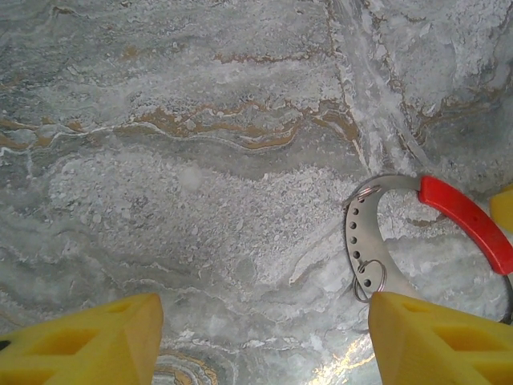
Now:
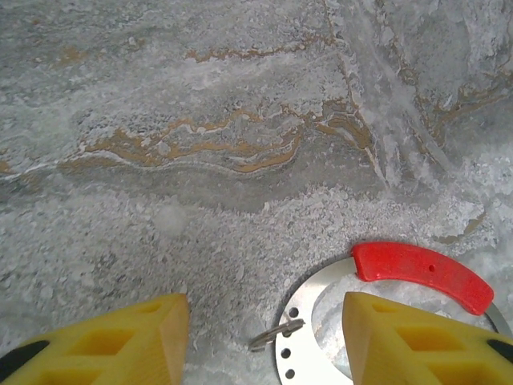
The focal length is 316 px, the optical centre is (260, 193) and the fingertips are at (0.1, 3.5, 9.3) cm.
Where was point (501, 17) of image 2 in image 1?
[488, 42]
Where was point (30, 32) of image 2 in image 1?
[104, 35]
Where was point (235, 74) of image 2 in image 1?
[250, 74]
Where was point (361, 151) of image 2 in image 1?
[349, 142]
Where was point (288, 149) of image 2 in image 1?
[288, 134]
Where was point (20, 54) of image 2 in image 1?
[96, 50]
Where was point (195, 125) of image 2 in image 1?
[215, 109]
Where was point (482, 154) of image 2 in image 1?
[460, 155]
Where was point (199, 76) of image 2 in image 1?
[223, 74]
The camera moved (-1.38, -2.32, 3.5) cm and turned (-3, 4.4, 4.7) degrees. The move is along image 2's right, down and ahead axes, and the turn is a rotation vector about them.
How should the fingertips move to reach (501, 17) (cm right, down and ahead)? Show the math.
Same point in image 1: (488, 42)
Lens distortion: small
Without the rotation = (488, 42) rotated by (3, -4.4, -4.7) degrees = (445, 12)
Disparity in x = 445 - 501 = -56 px
Pixels from centre = 445 - 260 = 185 px
Depth = (focal length * move right - pixels from centre * move ahead) / disparity = (316 * (-1.38) - 185 * 3.5) / (-56) = (-436.08 - 647.5) / (-56) = -1083.58 / (-56) = 19.3 cm
Right of the camera ~ 14.9 cm
Down from the camera ~ -10.9 cm
Offset = (right, down, depth) - fingertips = (14.9, -10.9, 19.3) - (0.1, 3.5, 9.3) = (14.8, -14.4, 10.0) cm
Would the fingertips close on that exact spot? no
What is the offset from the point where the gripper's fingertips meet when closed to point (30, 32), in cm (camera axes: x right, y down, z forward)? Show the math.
Same point in image 1: (104, 35)
Lens distortion: small
Without the rotation = (104, 35) rotated by (3, -4.4, -4.7) degrees = (53, 22)
Disparity in x = 53 - 30 = 23 px
Pixels from centre = 53 - 260 = -207 px
Depth = (focal length * move right - pixels from centre * move ahead) / disparity = (316 * (-1.38) - (-207) * 3.5) / 23 = (-436.08 - (-724.5)) / 23 = 288.42 / 23 = 12.5 cm
Right of the camera ~ -9.3 cm
Down from the camera ~ -6.4 cm
Offset = (right, down, depth) - fingertips = (-9.3, -6.4, 12.5) - (0.1, 3.5, 9.3) = (-9.4, -9.9, 3.2) cm
Would the fingertips close on that exact spot? no
